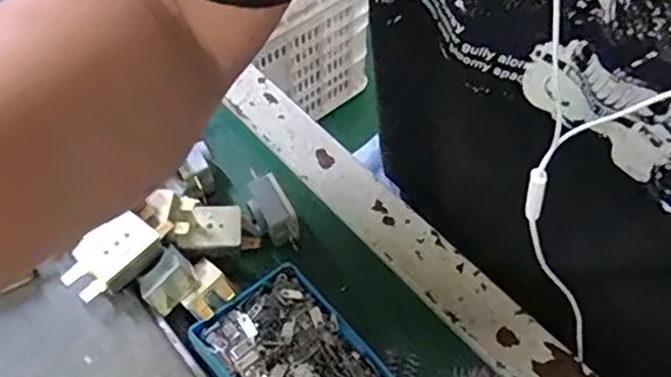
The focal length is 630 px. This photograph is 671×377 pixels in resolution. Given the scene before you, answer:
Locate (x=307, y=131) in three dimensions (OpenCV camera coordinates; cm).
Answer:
(-2.0, -4.0, 44.5)

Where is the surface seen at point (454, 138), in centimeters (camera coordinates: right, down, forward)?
(7.1, -3.0, 37.6)

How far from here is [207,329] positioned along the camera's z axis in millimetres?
339

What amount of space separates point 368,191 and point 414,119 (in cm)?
6.4

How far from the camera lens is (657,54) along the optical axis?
0.232 m

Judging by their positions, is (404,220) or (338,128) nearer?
(404,220)

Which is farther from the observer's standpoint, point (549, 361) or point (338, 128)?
point (338, 128)

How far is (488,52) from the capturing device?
28.6 centimetres

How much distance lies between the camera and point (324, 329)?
343 mm

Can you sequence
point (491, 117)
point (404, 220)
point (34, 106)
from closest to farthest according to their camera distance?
1. point (34, 106)
2. point (491, 117)
3. point (404, 220)

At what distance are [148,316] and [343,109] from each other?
1.058 metres

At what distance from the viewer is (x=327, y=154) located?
433 millimetres

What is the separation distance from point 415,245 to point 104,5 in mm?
229

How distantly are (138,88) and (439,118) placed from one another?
0.186 m

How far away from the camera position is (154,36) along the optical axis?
252 millimetres

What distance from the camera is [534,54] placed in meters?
0.281

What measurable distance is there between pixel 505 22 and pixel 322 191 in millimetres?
182

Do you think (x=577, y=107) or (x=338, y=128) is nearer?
(x=577, y=107)

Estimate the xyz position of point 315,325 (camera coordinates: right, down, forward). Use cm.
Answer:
(-1.1, 7.5, 34.4)

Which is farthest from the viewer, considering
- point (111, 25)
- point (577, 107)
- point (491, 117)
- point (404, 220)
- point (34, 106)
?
point (404, 220)

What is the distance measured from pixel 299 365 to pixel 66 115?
0.186 meters

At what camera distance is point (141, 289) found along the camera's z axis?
0.344 meters

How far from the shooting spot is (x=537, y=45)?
277 mm
